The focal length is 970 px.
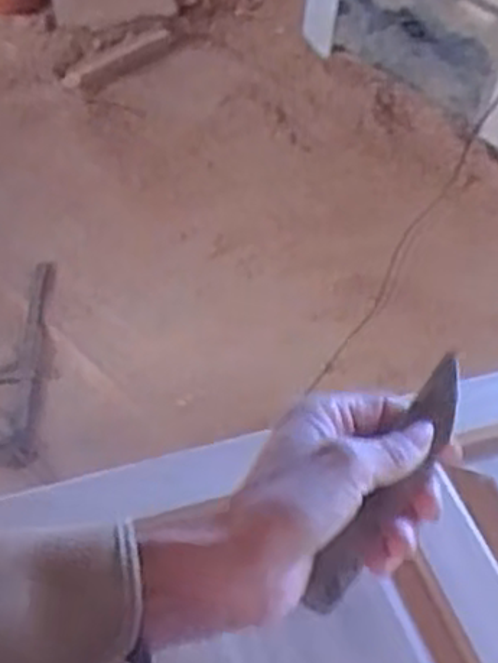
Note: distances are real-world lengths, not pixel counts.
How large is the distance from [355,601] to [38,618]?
16.1 cm

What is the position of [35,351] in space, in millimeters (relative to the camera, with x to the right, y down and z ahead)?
(-470, 45, 2106)

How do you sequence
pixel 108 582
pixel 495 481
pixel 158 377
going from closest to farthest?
pixel 108 582 < pixel 495 481 < pixel 158 377

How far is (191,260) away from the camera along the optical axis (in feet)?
7.744

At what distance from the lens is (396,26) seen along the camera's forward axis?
2521 mm

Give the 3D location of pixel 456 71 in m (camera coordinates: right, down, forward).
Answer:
(0.506, -0.636, 2.461)

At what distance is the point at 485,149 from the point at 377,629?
85.54 inches

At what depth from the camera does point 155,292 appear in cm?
227.6

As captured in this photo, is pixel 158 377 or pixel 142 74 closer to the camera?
pixel 158 377

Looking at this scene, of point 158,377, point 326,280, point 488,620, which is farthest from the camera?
point 326,280

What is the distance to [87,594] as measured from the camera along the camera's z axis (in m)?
0.383

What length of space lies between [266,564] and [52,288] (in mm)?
1881

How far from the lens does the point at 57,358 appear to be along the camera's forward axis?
2095 mm

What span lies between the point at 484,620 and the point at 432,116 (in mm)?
2201

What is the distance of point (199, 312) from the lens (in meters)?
2.272

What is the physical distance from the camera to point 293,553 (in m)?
0.396

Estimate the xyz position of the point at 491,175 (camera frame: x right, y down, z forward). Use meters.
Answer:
(0.601, -0.387, 2.494)

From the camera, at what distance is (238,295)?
2.333 meters

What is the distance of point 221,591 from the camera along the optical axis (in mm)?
397

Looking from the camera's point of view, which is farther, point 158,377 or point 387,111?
point 387,111

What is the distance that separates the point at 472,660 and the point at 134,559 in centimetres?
18.2

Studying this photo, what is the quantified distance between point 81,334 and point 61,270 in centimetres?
21.0

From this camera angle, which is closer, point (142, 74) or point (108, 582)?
point (108, 582)
